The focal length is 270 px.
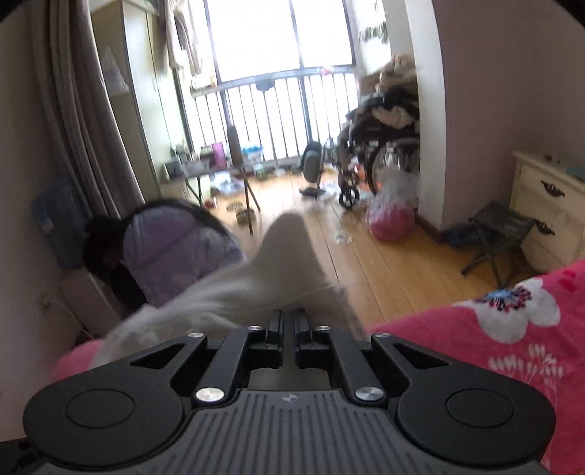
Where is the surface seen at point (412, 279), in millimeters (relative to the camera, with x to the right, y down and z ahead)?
(535, 131, 1110)

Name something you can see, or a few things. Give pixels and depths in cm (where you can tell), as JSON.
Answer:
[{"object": "loaded wheelchair", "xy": [380, 146], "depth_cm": 141.4}, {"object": "purple padded jacket", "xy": [176, 249], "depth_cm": 69.8}, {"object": "blurred white garment", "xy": [278, 278]}, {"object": "folding stool", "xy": [501, 227], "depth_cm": 87.9}, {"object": "pink floral blanket", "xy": [512, 329], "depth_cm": 27.8}, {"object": "cream dresser", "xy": [548, 208]}]

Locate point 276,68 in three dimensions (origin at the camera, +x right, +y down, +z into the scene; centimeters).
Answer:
(-12.3, -161.6, 205.6)

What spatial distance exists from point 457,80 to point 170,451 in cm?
133.0

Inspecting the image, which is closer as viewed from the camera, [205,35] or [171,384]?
[171,384]

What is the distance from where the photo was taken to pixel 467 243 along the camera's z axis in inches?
44.76

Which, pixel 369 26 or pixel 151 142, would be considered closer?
pixel 151 142

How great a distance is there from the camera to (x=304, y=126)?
2.35 m

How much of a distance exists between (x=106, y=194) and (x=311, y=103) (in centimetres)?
196.0

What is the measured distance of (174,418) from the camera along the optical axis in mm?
46

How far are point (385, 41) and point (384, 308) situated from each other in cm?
181.1

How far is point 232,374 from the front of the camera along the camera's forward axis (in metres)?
0.06

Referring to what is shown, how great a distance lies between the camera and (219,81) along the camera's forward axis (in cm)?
208.3

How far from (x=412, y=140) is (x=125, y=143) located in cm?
150.7

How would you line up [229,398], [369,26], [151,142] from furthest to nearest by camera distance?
[369,26], [151,142], [229,398]

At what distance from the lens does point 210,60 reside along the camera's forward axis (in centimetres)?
194.9

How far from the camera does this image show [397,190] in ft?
4.41

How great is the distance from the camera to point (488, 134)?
3.068 ft
